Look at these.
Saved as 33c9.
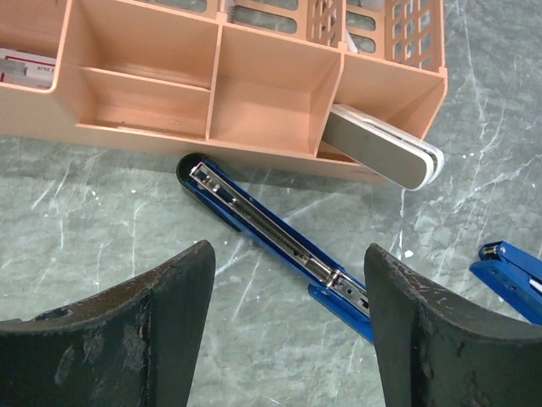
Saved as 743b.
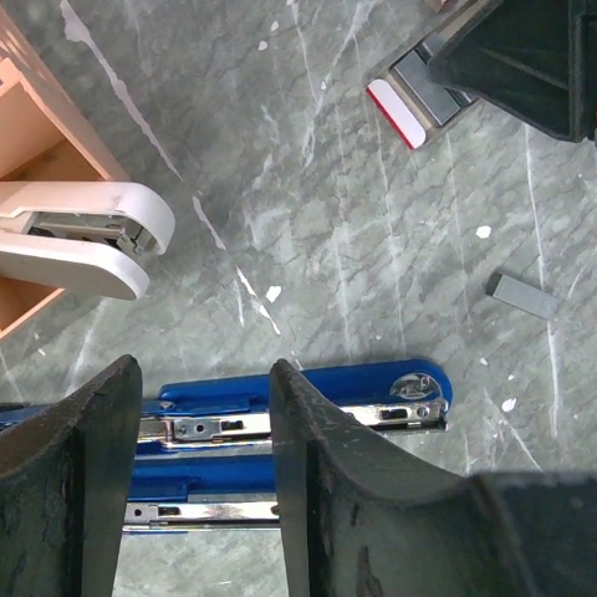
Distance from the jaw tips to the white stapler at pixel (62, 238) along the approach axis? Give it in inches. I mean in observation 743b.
approximately 2.9 in
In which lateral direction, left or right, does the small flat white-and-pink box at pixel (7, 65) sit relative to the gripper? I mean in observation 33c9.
left
